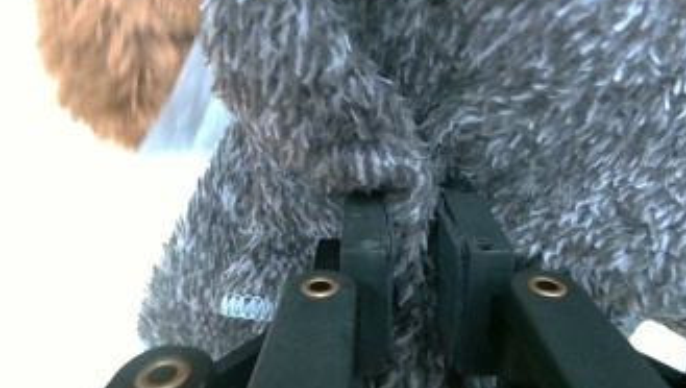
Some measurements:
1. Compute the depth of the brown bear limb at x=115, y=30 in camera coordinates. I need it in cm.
12 cm or so.
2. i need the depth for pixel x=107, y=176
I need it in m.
It's roughly 0.16 m from the lens.
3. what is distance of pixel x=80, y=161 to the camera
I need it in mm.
I'd estimate 158 mm.
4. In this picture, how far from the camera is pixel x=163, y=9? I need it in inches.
The camera is 5 in from pixel x=163, y=9.
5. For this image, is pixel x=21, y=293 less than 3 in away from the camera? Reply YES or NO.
NO
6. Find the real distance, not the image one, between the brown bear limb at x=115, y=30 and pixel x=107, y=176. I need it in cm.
Just about 6 cm.
